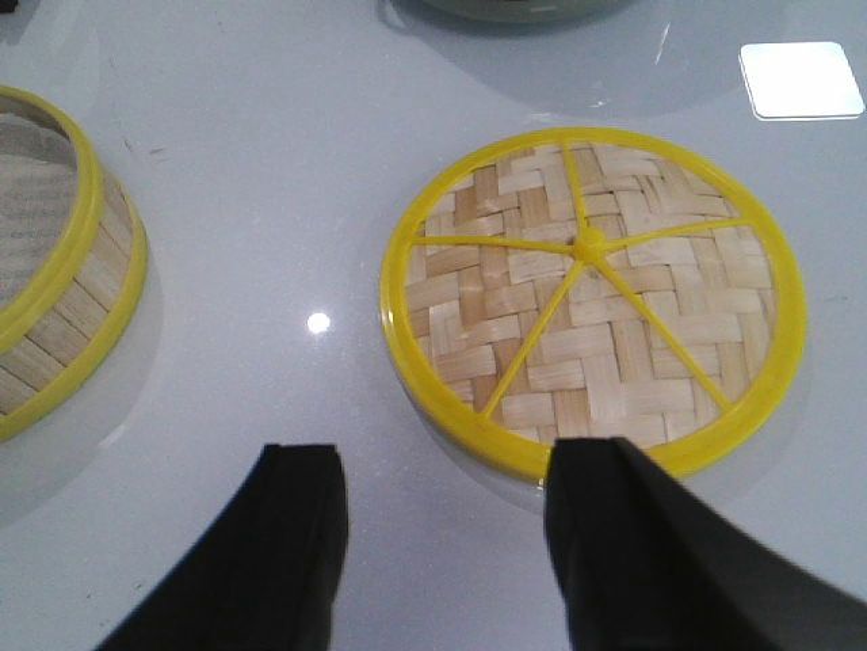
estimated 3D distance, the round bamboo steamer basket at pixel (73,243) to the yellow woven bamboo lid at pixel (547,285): 23.8 cm.
